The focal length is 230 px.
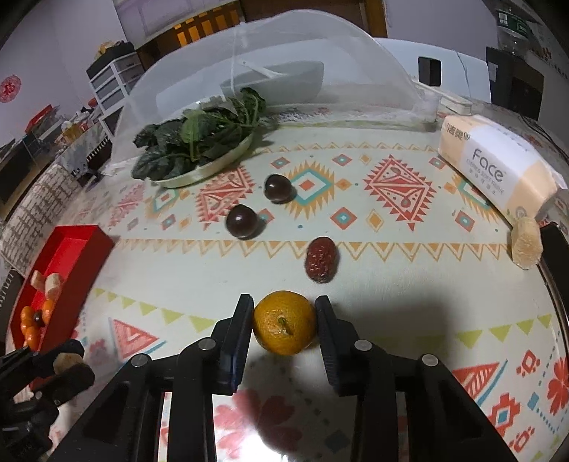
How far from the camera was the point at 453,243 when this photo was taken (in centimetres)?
14.5

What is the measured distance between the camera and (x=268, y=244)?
183 mm

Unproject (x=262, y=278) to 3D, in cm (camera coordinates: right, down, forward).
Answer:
(-1.6, 3.4, 16.3)

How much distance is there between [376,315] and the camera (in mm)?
127

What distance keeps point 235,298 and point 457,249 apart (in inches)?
6.90

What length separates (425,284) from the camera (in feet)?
0.432

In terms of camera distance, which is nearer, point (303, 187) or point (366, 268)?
point (366, 268)

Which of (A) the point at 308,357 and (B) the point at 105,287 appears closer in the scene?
(A) the point at 308,357

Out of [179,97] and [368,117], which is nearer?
[368,117]

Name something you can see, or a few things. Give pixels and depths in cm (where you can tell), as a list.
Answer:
- wrinkled red date [321,260]: 14.4 cm
- tissue pack [497,164]

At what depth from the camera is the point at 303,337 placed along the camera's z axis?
0.101 m

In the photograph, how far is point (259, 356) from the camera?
12.5 cm

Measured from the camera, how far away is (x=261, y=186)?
0.236m

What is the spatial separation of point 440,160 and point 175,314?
0.312m

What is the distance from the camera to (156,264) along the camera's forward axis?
7.69 inches

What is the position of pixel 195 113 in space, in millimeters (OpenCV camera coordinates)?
(-120, -161, 263)

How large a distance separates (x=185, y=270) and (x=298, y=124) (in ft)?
0.856

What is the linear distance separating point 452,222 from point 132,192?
0.431 m
